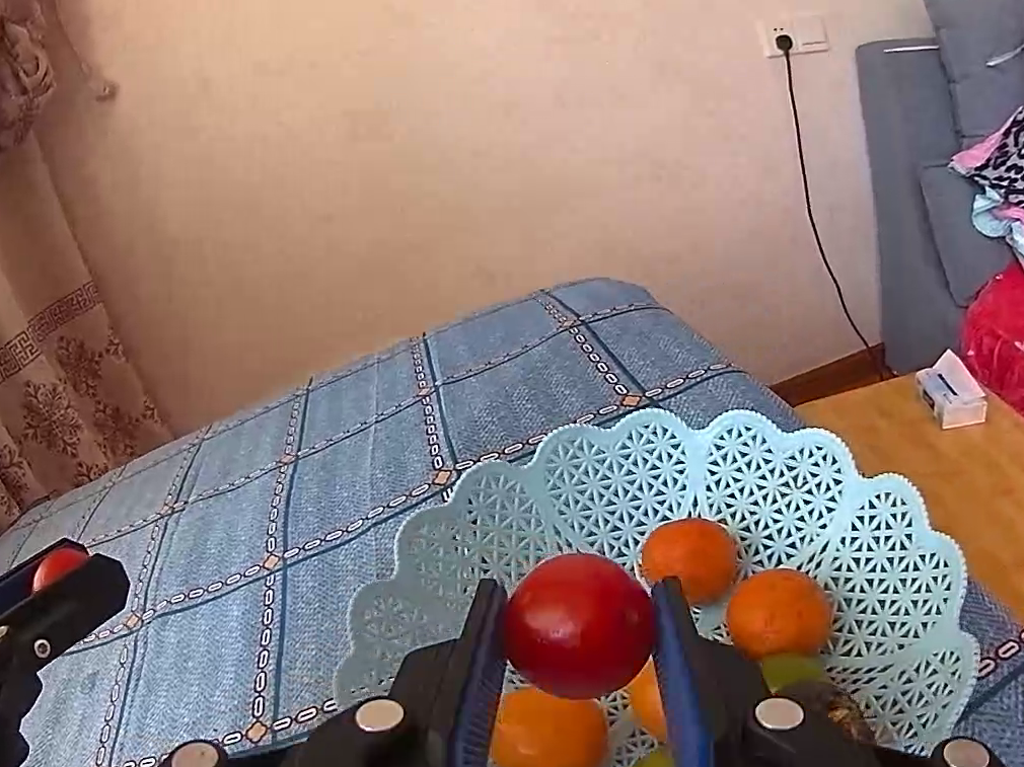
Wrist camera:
| the red apple located at (576, 621) width (real) | 0.027 metres. |
| depth to the pale blue lattice basket located at (796, 503) | 0.254 metres. |
